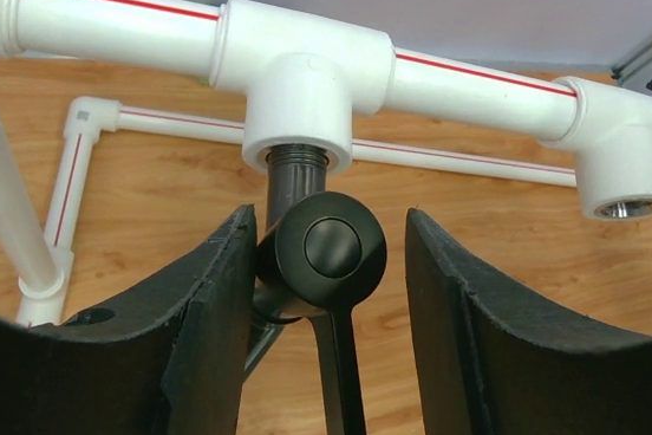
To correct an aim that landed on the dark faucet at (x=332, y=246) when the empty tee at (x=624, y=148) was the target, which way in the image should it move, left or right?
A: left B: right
B
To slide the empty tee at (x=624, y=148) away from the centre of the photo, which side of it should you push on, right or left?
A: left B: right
A
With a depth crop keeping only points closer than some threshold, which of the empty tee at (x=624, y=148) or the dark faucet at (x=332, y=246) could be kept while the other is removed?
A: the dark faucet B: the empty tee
A
